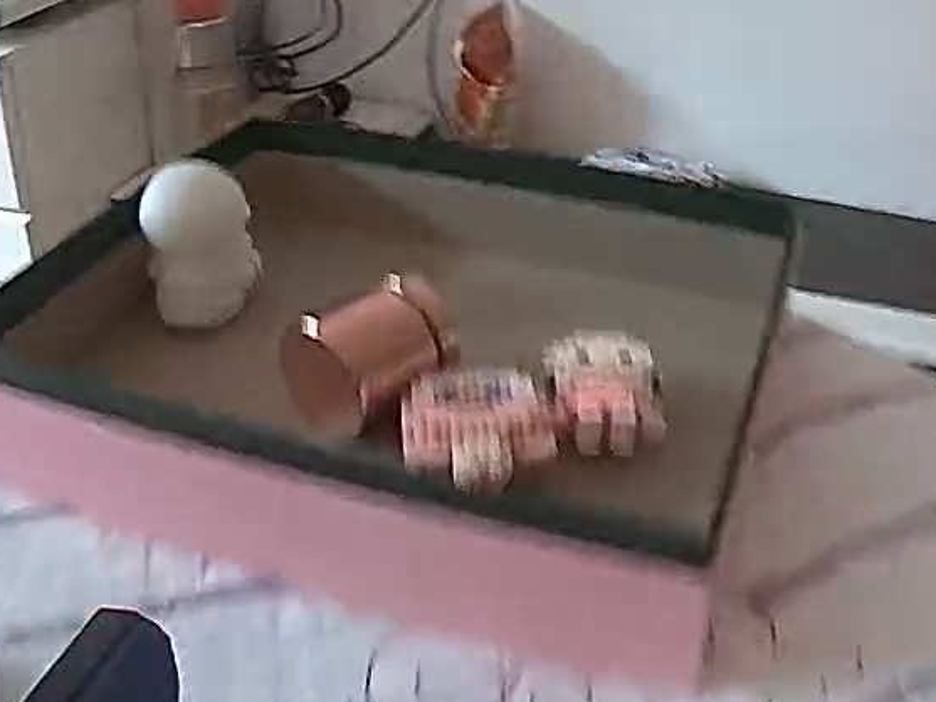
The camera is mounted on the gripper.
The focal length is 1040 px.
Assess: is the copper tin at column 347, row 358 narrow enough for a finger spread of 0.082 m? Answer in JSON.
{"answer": true}
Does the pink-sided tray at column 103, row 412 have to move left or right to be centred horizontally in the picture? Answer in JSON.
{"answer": "right"}
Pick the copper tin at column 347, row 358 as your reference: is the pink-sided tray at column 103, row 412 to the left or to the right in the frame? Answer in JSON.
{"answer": "left"}
